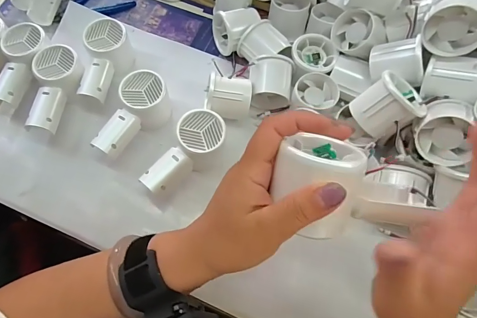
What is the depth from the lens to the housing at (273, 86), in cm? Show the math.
Edge pixels: (271, 55), (271, 111)
True size across the line of sight ≈ 7.0 cm
Apparent size = 111 − 55 = 56 px
Focal length ≈ 340 px
Distance from the camera = focal length × true size ÷ apparent size = 340 × 7.0 ÷ 56 = 42.5 cm
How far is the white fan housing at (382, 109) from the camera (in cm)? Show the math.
Edge pixels: (362, 130), (413, 88)
True size across the line of sight ≈ 7.1 cm
Apparent size = √((413 − 362)² + (130 − 88)²) = 66 px
Distance from the camera = focal length × true size ÷ apparent size = 340 × 7.1 ÷ 66 = 36.6 cm
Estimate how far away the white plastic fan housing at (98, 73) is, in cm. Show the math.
Edge pixels: (111, 17), (102, 103)
True size across the line of sight ≈ 11.3 cm
Apparent size = √((111 − 102)² + (103 − 17)²) = 86 px
Distance from the camera = focal length × true size ÷ apparent size = 340 × 11.3 ÷ 86 = 44.7 cm
